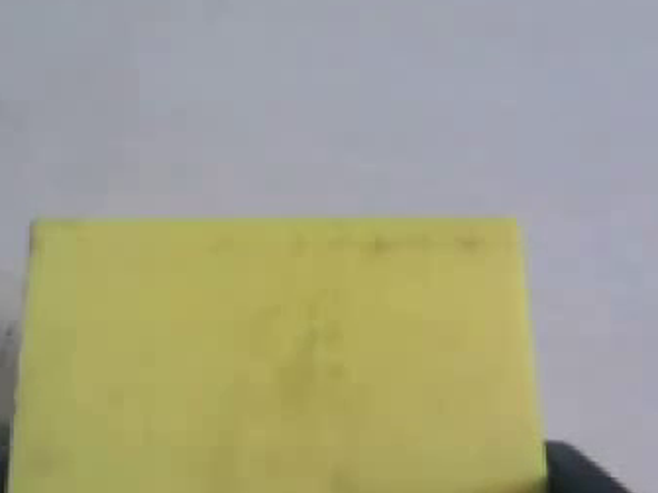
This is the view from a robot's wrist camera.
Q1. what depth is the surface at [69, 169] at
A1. I'd estimate 31.6 centimetres.

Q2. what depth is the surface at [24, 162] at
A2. I'd estimate 31.6 centimetres.

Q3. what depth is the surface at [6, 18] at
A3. I'd estimate 33.6 centimetres.

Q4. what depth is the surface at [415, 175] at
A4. I'd estimate 32.3 centimetres.

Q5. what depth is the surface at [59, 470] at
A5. I'd estimate 9.6 centimetres.

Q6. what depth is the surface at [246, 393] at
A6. I'd estimate 10.0 centimetres.

